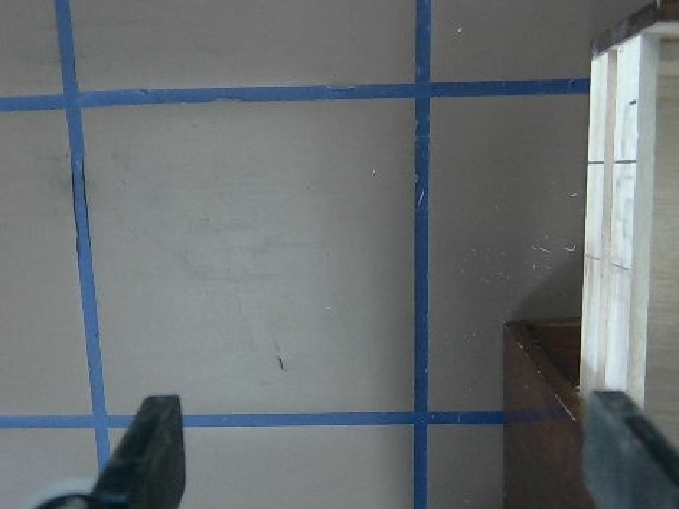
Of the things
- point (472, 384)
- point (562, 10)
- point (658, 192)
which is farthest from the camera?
point (472, 384)

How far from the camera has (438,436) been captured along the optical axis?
0.503m

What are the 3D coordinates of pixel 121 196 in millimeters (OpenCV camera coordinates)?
(-152, -40, 470)

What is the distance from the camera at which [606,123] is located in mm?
331

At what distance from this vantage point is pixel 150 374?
19.56 inches

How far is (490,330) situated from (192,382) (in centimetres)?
22.0

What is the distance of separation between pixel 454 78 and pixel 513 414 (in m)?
0.232

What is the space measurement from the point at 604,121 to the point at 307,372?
270mm

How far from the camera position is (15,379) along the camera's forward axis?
0.500 meters

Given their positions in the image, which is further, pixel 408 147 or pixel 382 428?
pixel 382 428

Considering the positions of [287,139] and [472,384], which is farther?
[472,384]

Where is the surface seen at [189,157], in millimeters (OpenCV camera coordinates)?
(-103, -67, 463)

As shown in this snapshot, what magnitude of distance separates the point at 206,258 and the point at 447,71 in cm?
21.0

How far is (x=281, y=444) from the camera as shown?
1.662 feet

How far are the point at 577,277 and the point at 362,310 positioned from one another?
153 millimetres

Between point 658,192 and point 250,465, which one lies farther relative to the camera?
point 250,465

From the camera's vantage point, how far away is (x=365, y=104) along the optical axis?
1.489ft

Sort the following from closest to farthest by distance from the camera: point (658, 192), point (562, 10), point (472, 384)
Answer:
point (658, 192) < point (562, 10) < point (472, 384)

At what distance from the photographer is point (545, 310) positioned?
0.481 meters

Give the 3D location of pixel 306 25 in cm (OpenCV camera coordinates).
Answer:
(-2.2, -15.2, 44.4)

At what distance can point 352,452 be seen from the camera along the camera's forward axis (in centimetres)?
50.6

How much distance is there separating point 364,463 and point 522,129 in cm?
26.9

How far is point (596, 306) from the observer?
1.137ft
